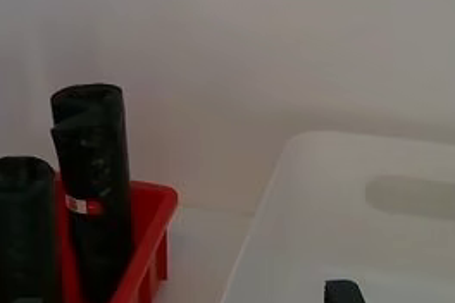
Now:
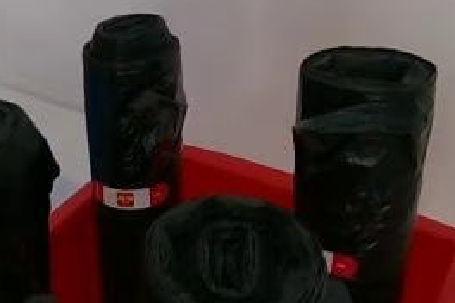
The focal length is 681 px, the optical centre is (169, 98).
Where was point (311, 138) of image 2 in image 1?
[59, 134]
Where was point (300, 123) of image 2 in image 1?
[54, 126]
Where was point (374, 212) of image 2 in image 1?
[102, 171]
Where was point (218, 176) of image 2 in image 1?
hidden
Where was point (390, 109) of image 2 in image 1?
[98, 113]
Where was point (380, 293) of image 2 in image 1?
[116, 220]
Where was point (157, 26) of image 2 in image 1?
out of view
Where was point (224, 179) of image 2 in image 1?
hidden
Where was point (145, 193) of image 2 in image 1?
out of view
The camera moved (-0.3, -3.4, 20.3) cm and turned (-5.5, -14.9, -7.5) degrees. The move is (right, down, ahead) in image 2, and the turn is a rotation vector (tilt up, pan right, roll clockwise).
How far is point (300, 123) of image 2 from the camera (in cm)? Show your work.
In image 1: (54, 126)
Lens distortion: small
Corrected for the turn = (54, 126) rotated by (5.5, 14.9, 7.5) degrees = (234, 57)
Disparity in x = 234 − 300 = -66 px
Pixels from centre = 234 − 169 = 65 px
Depth = (focal length × move right − pixels from centre × move ahead) / disparity = (681 × (-0.3) − 65 × 20.3) / (-66) = (-204.3 − 1319.5) / (-66) = -1523.8 / (-66) = 23.1 cm
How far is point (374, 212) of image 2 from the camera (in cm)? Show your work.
In image 1: (102, 171)
Lens distortion: small
Corrected for the turn = (102, 171) rotated by (5.5, 14.9, 7.5) degrees = (275, 108)
Disparity in y = 108 − 212 = -104 px
Pixels from centre = 108 − 98 = 10 px
Depth = (focal length × move down − pixels from centre × move ahead) / disparity = (681 × (-3.4) − 10 × 20.3) / (-104) = (-2315.4 − 203) / (-104) = -2518.4 / (-104) = 24.2 cm
